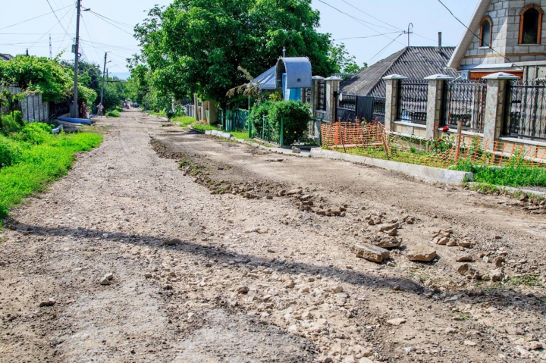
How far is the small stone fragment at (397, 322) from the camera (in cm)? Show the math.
Edges: (386, 322), (406, 319)
Physical size ~ 16.5 cm
Apparent size = sqrt((406 - 386)**2 + (322 - 319)**2) = 20 px
Focal length ~ 520 px
Distance from the camera = focal length * physical size / apparent size = 520 * 16.5 / 20 = 429.0 cm
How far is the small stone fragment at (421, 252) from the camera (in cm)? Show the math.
Edges: (406, 253), (436, 255)
Physical size ~ 33.6 cm
Apparent size = sqrt((436 - 406)**2 + (255 - 253)**2) = 30 px
Distance from the camera = focal length * physical size / apparent size = 520 * 33.6 / 30 = 582.4 cm
